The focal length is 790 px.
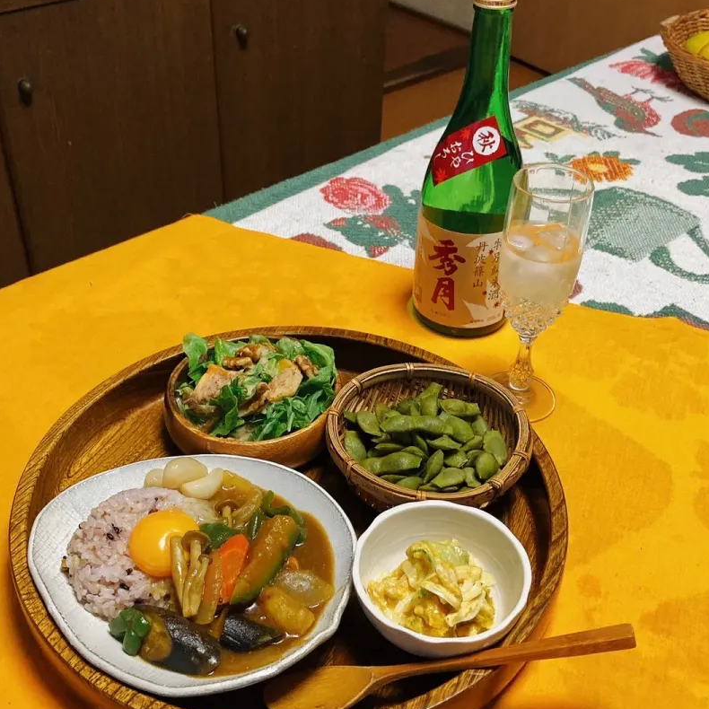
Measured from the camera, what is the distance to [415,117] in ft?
11.7

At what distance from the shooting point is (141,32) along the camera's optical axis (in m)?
2.06

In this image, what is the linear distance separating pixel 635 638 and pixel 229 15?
2.04 meters

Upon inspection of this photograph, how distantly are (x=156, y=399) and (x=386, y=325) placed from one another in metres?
0.33

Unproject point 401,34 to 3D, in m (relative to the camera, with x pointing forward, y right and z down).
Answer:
(4.37, 0.26, -1.78)

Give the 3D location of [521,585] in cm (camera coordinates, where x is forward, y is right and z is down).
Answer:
(69, 15, 20)

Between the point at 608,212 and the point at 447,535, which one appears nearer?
the point at 447,535

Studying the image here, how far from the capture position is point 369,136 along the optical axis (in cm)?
285

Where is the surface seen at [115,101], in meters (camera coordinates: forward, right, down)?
(2.10, -0.64, -0.68)

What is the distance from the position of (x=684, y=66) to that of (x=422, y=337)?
1041mm

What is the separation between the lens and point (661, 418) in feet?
3.09

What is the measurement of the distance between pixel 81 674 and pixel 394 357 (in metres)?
0.50

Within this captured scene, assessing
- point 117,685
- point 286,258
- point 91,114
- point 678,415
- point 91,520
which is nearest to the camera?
point 117,685

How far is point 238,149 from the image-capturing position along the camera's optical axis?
2.49 m

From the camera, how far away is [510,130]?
103 centimetres

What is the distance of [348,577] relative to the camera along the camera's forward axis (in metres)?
0.70

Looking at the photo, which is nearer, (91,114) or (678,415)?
(678,415)

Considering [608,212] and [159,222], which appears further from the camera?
[159,222]

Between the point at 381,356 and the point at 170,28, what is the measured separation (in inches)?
60.3

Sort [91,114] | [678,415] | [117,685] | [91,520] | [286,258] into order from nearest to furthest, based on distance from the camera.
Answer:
[117,685], [91,520], [678,415], [286,258], [91,114]

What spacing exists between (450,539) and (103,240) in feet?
6.04

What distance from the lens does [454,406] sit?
0.85 meters

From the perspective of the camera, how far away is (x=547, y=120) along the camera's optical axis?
1.62m
